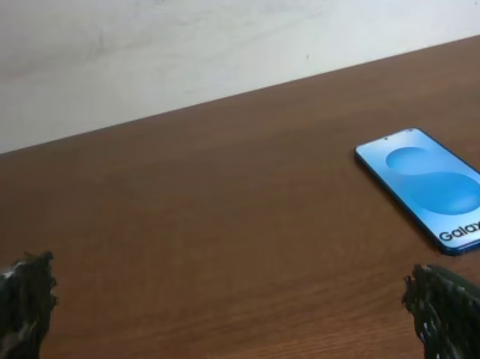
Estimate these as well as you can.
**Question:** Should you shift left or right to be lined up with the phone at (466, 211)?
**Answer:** Right.

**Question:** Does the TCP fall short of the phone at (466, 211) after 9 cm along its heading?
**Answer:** Yes.

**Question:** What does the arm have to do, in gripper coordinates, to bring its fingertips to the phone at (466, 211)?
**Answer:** 18.0 cm right / 11.0 cm down / 18.1 cm forward.

